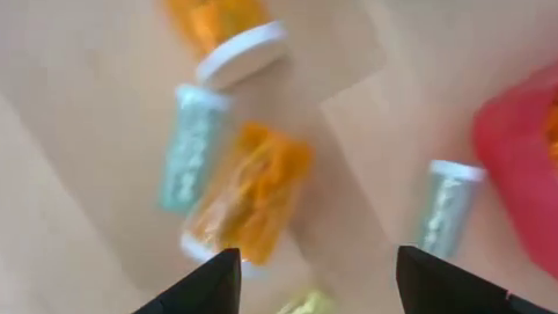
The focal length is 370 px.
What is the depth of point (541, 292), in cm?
22.2
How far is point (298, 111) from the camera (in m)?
0.203
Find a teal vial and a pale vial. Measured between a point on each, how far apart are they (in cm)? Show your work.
Teal vial: pixel (186, 144), depth ≈ 18.6 cm
Pale vial: pixel (441, 207), depth ≈ 19.7 cm
Gap across the image ≈ 13.6 cm
Depth gap = 19.7 - 18.6 = 1.1 cm
Total distance = √(gap across the image² + depth gap²) = √(13.6² + 1.1²) = 13.6 cm
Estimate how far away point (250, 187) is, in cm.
17.2
